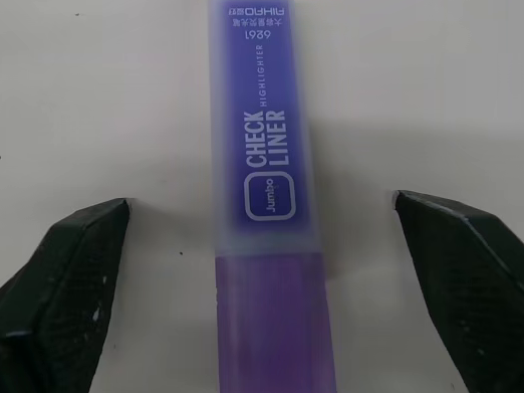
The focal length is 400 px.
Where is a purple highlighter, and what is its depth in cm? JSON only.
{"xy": [265, 226], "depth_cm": 8.6}
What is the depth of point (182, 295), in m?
0.10
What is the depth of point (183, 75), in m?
0.11
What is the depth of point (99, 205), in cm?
8.7
